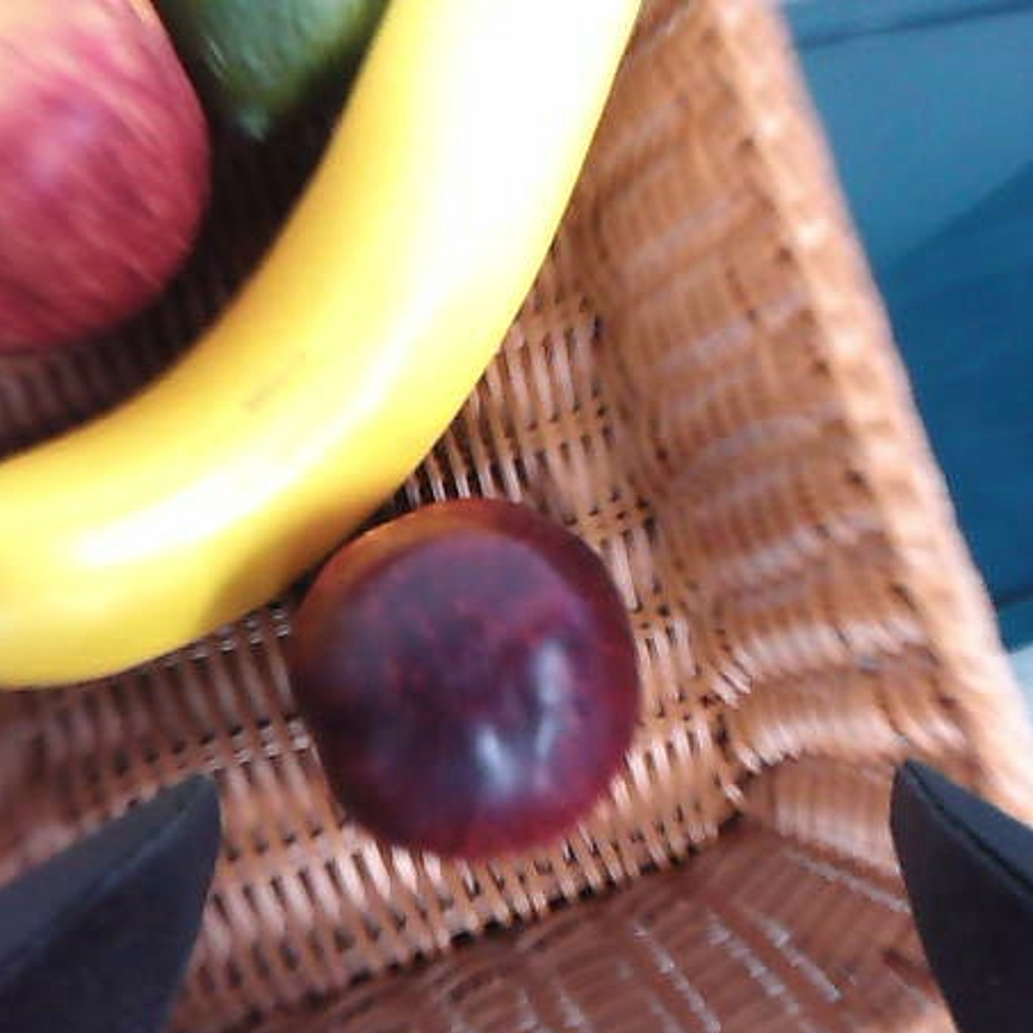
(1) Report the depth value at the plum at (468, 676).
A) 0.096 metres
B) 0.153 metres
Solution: B) 0.153 metres
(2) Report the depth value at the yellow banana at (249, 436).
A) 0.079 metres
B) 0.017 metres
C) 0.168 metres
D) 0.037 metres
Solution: C) 0.168 metres
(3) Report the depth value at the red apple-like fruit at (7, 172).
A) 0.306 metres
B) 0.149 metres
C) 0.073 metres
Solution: B) 0.149 metres
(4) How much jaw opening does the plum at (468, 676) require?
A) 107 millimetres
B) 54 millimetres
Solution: B) 54 millimetres
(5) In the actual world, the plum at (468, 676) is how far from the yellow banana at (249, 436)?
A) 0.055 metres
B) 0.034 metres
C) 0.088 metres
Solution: A) 0.055 metres
